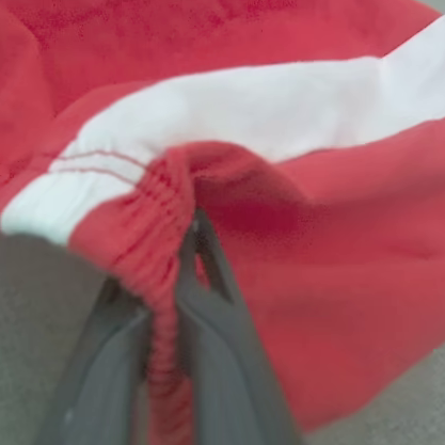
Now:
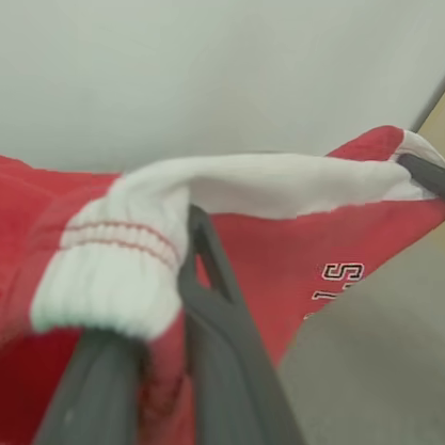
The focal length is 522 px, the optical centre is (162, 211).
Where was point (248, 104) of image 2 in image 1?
out of view
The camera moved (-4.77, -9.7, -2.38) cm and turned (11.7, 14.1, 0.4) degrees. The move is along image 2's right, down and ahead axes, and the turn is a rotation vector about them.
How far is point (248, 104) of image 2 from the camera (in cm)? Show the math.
Same point in image 1: out of view, so can't triangulate
Depth by eye ≈ 75.5 cm
